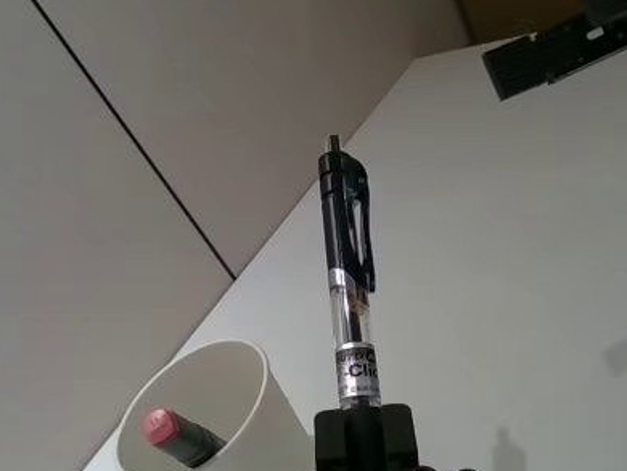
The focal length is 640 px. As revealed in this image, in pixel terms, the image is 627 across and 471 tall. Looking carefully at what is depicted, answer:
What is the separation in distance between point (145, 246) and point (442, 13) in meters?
0.594

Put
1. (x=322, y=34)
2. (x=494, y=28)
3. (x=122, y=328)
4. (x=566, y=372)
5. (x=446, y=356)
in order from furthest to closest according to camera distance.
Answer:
(x=494, y=28), (x=322, y=34), (x=122, y=328), (x=446, y=356), (x=566, y=372)

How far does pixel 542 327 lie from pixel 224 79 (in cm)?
37.6

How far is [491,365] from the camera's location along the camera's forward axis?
397 millimetres

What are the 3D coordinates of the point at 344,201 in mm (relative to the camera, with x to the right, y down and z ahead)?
(10, -10, 192)

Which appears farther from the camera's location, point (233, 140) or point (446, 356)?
point (233, 140)

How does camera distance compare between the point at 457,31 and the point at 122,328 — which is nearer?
the point at 122,328

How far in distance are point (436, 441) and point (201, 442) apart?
156 mm

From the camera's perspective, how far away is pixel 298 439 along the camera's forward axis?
1.064ft

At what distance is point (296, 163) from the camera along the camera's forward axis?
2.252 ft

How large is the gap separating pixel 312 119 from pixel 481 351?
37.4 cm

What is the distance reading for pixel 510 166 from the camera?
565 millimetres

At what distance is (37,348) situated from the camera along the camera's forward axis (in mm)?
478

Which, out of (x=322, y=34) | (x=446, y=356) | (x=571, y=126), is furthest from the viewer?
(x=322, y=34)

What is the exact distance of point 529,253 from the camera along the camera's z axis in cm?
46.5

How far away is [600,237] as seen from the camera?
0.447 meters

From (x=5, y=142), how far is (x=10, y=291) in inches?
4.26

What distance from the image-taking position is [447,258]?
0.499 m

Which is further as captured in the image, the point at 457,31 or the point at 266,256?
the point at 457,31

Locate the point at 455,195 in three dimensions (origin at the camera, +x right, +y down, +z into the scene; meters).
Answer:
(0.128, -0.036, 0.565)

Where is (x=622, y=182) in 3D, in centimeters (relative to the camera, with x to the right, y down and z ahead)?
(24.2, -4.1, 48.5)

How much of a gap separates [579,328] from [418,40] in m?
0.574

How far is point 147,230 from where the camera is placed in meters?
0.549
